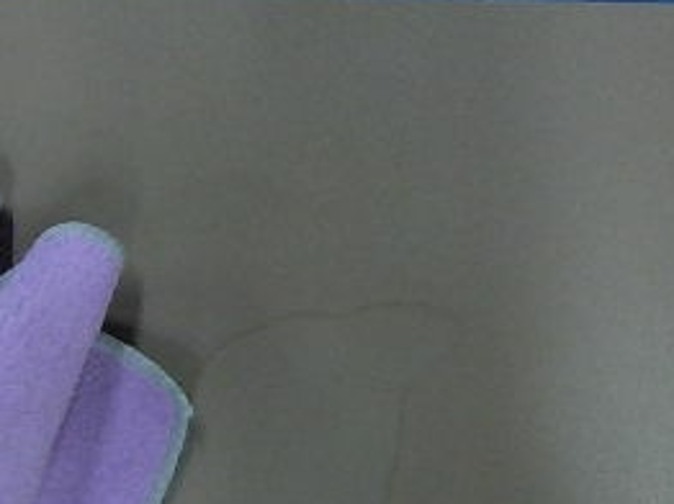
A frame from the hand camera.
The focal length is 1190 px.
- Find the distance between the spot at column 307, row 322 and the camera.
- Roughly 34 centimetres from the viewpoint.
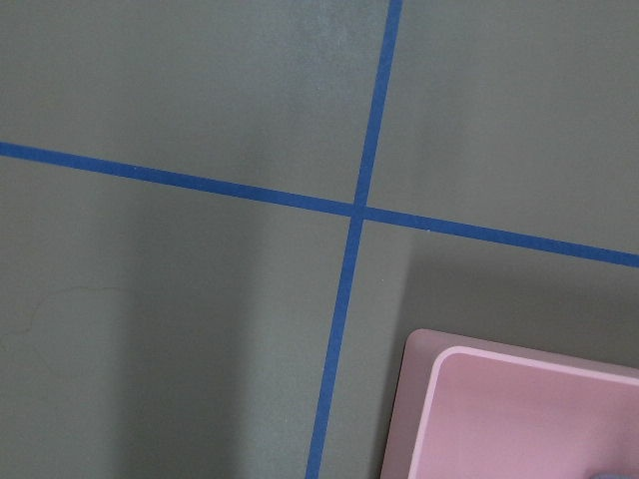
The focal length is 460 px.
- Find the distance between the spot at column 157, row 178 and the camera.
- Roughly 35 centimetres from the viewpoint.
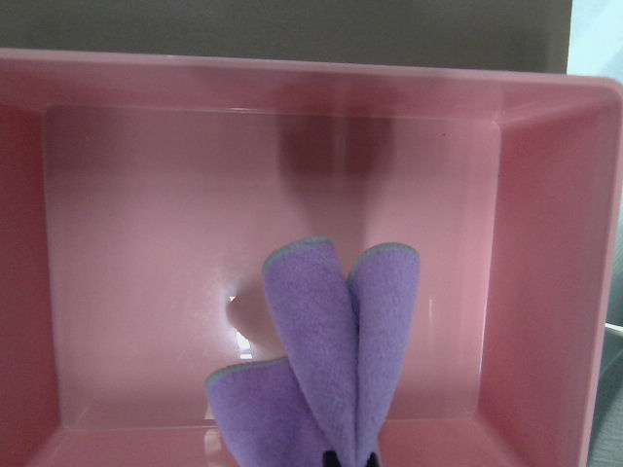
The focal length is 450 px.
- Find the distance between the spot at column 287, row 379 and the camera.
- Roughly 20 centimetres from the viewpoint.
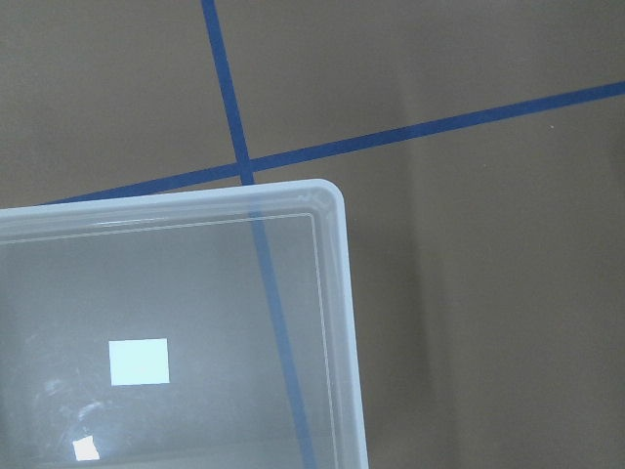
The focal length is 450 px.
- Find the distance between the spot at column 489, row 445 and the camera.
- Roughly 36 centimetres from the viewpoint.
